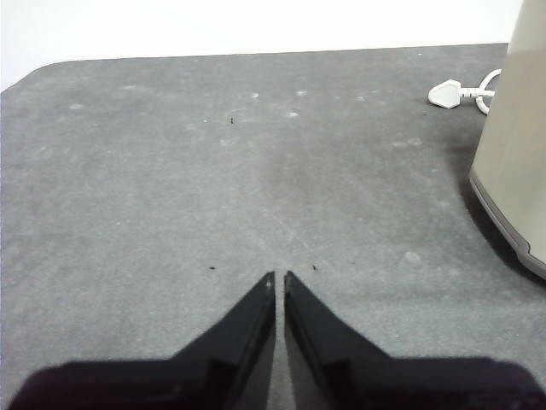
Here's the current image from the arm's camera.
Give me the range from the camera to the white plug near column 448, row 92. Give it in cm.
48.5 cm.

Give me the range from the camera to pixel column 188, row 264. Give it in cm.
28.1 cm.

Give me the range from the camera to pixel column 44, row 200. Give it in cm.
35.0 cm.

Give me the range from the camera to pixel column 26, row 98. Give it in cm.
54.8 cm.

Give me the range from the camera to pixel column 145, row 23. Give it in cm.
65.9 cm.

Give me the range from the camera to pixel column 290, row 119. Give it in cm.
47.4 cm.

